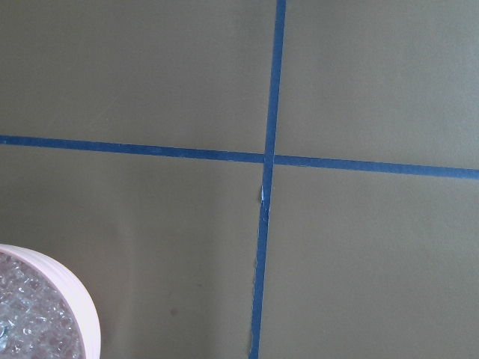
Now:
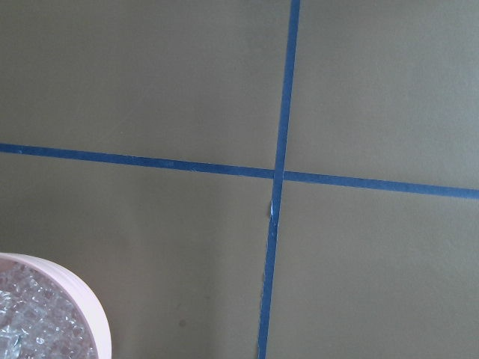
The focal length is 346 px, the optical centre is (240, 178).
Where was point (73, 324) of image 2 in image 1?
[62, 314]
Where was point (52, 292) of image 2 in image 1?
[38, 283]
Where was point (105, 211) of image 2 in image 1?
[93, 200]
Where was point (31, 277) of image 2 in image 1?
[18, 268]
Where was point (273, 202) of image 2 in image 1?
[264, 187]
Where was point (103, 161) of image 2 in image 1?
[89, 149]
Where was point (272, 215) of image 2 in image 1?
[263, 199]
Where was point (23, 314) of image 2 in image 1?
[9, 305]
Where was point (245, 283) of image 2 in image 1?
[237, 270]
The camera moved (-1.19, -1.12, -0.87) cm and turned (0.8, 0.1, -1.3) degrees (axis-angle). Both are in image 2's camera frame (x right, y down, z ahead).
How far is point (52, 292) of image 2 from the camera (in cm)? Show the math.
Match in image 1: (38, 283)
Lens distortion: small
Corrected for the turn = (38, 283) rotated by (-0.8, -0.1, 1.3) degrees = (34, 284)
Parallax in x = 34 - 52 = -18 px
Pixels from centre = 34 - 240 = -206 px
Depth = (focal length * move right - pixels from centre * move ahead) / parallax = (346 * (-1.19) - (-206) * (-0.87)) / (-18) = (-411.74 - 179.22) / (-18) = -590.96 / (-18) = 32.8 cm
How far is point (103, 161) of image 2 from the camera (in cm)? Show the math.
Match in image 1: (89, 149)
Lens distortion: small
Corrected for the turn = (89, 149) rotated by (-0.8, -0.1, 1.3) degrees = (89, 150)
Parallax in x = 89 - 103 = -14 px
Pixels from centre = 89 - 240 = -151 px
Depth = (focal length * move right - pixels from centre * move ahead) / parallax = (346 * (-1.19) - (-151) * (-0.87)) / (-14) = (-411.74 - 131.37) / (-14) = -543.11 / (-14) = 38.8 cm
